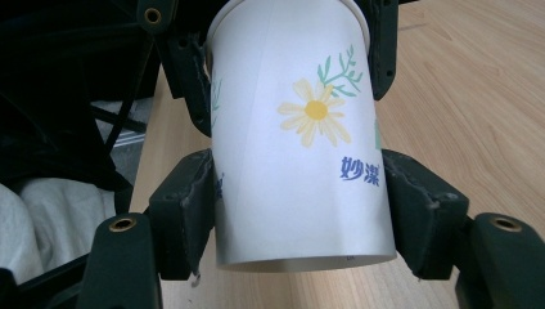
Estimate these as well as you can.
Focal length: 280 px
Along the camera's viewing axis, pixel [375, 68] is 120 mm out.
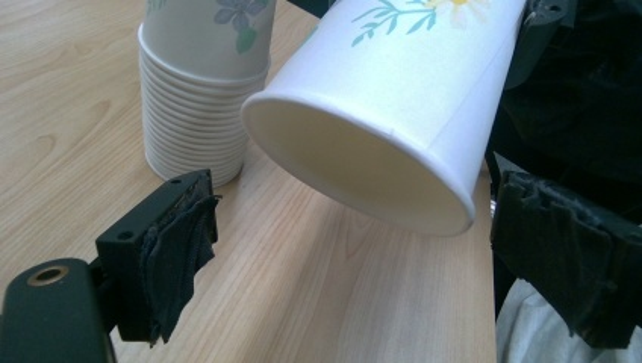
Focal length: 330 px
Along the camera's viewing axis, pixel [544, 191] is 77 mm out.
